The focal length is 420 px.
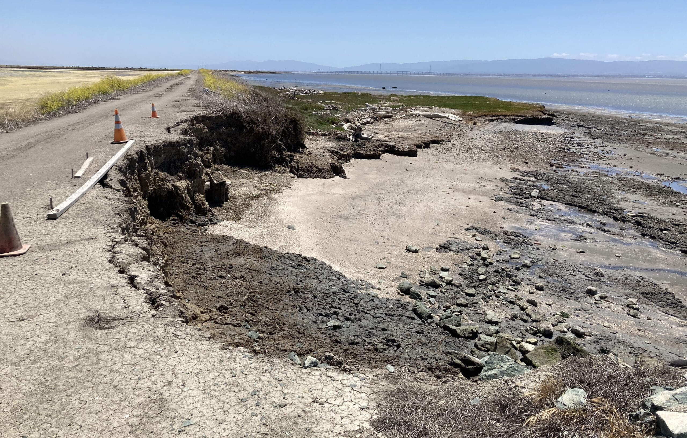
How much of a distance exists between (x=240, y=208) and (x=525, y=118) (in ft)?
106

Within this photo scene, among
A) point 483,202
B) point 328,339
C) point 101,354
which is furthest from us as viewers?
point 483,202

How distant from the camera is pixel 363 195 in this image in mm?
15453

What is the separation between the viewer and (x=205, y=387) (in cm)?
390

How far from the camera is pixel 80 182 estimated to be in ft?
26.3

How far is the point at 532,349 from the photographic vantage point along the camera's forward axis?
6.48 metres

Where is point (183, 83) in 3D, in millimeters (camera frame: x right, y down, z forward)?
(-13857, -11735, 36500)

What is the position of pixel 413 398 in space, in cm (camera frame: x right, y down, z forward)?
(68, 173, 408)

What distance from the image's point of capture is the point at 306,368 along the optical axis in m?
4.70

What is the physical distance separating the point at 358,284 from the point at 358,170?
36.4 ft

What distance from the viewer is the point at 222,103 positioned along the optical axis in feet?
55.7

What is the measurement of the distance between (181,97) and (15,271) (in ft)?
61.4

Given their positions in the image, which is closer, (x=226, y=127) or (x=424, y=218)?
(x=424, y=218)

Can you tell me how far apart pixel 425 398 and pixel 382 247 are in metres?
6.86

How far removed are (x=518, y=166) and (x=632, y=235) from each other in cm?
977

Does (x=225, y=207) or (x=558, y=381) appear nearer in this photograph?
(x=558, y=381)

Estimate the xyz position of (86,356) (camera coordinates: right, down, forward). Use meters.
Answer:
(-2.42, 1.29, 3.97)

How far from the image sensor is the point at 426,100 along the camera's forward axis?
50875 millimetres

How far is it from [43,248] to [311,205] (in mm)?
8632

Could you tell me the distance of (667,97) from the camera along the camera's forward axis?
7212cm

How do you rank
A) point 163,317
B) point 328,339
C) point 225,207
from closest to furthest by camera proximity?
1. point 163,317
2. point 328,339
3. point 225,207

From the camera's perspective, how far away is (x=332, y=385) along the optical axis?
14.3 feet

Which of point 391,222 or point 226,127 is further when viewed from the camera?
point 226,127
